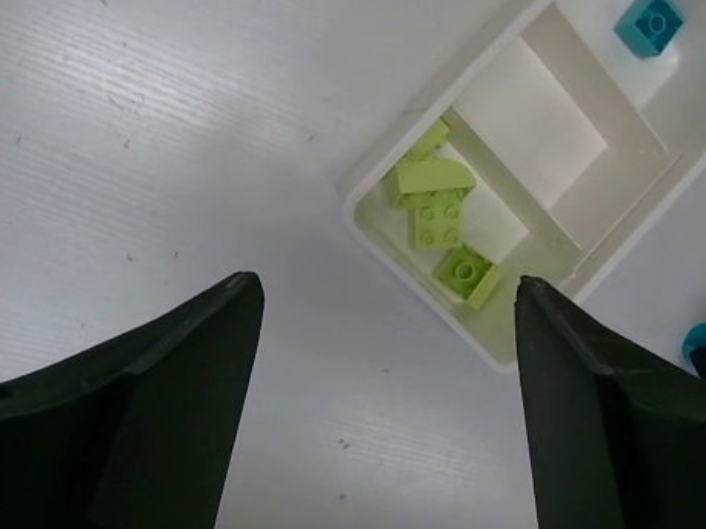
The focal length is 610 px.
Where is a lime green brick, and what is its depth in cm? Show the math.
Location: (466, 272)
Edge pixels: (448, 257), (491, 291)
Span in the image = √((491 - 448)² + (291 - 257)²) = 55 px
Physical span ≈ 3.7 cm
Distance = focal length · physical span / span in the image = 610 · 3.7 / 55 = 41.0 cm
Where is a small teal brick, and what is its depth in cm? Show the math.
Location: (651, 22)
Edge pixels: (628, 46), (671, 3)
Span in the image = √((671 - 628)² + (46 - 3)²) = 61 px
Physical span ≈ 4.0 cm
Distance = focal length · physical span / span in the image = 610 · 4.0 / 61 = 40.0 cm
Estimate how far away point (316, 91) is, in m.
0.379
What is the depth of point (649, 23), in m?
0.411
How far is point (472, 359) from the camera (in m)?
0.437
